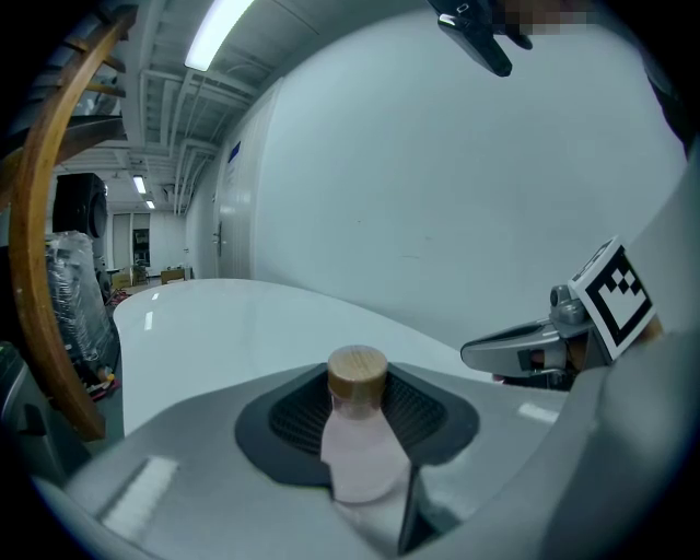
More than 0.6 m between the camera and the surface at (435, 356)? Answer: No
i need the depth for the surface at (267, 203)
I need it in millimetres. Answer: 703
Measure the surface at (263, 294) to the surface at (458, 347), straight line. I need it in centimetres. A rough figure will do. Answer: 59
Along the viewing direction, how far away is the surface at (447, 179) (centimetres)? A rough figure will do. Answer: 31
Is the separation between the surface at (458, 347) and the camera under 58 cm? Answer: Yes
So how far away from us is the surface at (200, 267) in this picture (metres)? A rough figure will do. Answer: 2.05
